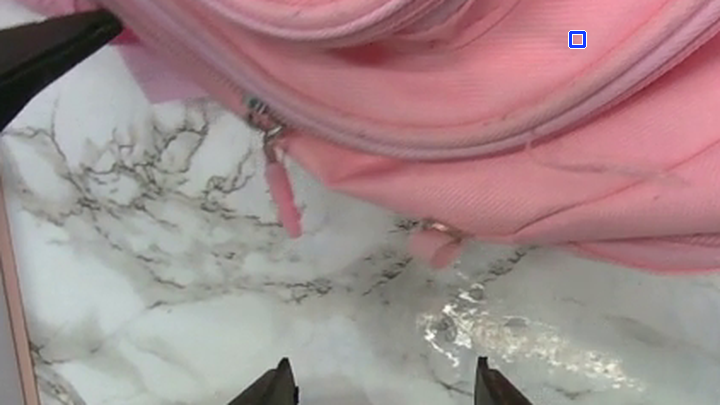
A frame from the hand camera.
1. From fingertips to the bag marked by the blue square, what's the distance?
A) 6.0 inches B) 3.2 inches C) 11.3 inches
B)
